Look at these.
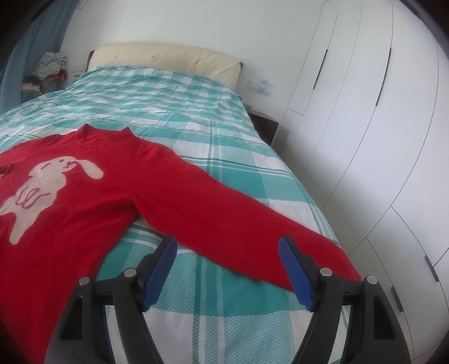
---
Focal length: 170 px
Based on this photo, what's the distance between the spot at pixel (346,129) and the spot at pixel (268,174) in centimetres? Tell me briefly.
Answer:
95.6cm
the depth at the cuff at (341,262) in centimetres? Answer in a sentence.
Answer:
The camera is 18.5cm from the cuff at (341,262).
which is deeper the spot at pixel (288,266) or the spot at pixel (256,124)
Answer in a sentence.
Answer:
The more distant is the spot at pixel (256,124).
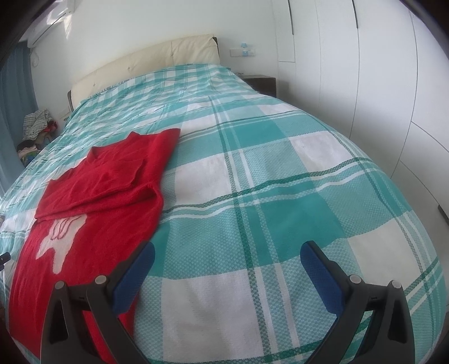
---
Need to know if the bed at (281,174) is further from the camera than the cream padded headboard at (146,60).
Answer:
no
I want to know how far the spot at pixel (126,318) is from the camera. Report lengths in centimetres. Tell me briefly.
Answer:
Approximately 9.2cm.
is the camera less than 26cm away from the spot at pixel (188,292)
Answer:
yes
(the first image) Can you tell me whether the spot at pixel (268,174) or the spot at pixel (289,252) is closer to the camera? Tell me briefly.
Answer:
The spot at pixel (289,252), I think.
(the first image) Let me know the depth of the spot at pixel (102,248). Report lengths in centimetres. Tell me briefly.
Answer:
Maybe 13.6cm.
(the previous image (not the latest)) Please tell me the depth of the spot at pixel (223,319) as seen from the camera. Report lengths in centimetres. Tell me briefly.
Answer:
About 12.1cm.
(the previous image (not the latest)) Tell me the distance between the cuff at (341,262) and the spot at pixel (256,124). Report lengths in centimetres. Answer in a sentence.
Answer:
I'd say 143.3cm.
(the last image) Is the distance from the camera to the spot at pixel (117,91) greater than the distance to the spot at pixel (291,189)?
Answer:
yes
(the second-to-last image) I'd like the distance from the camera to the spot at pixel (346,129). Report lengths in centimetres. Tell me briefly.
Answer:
About 86.5cm.
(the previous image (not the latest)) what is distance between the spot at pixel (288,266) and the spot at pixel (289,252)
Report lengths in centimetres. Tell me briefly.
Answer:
Close to 1.0cm.
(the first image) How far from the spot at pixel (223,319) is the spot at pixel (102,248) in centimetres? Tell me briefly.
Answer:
Straight line: 13.5cm.
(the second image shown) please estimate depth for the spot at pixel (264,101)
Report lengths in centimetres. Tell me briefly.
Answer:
Approximately 38.9cm.
